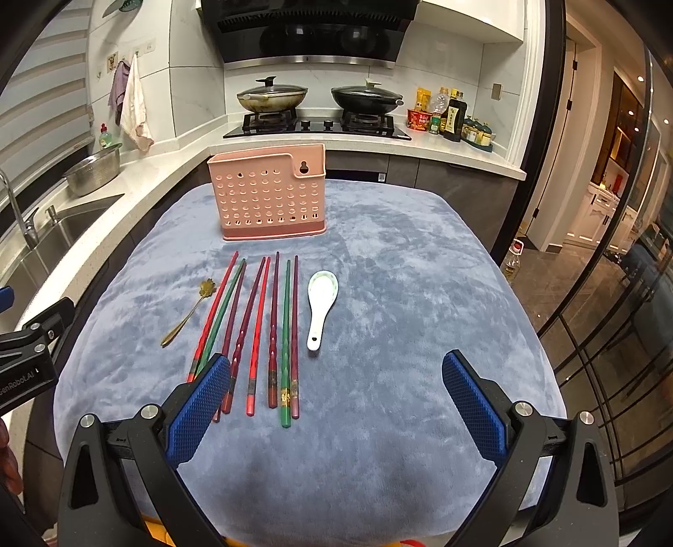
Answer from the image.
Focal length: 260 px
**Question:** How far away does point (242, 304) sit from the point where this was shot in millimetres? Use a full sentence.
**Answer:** Looking through the camera, point (242, 304) is about 323 millimetres away.

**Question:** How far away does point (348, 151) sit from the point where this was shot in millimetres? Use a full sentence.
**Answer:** Looking through the camera, point (348, 151) is about 855 millimetres away.

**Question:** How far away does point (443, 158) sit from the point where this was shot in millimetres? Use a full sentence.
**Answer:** Looking through the camera, point (443, 158) is about 857 millimetres away.

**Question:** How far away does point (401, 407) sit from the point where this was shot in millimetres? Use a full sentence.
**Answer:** Looking through the camera, point (401, 407) is about 231 millimetres away.

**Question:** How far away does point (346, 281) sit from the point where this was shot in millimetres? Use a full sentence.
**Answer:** Looking through the camera, point (346, 281) is about 357 millimetres away.

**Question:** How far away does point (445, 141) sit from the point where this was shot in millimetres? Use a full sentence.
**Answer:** Looking through the camera, point (445, 141) is about 1010 millimetres away.

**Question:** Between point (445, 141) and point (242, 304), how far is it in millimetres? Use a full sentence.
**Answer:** A straight line from point (242, 304) to point (445, 141) would be 1151 millimetres long.

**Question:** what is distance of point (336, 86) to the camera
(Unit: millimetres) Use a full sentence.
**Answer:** The depth at point (336, 86) is 1105 millimetres.

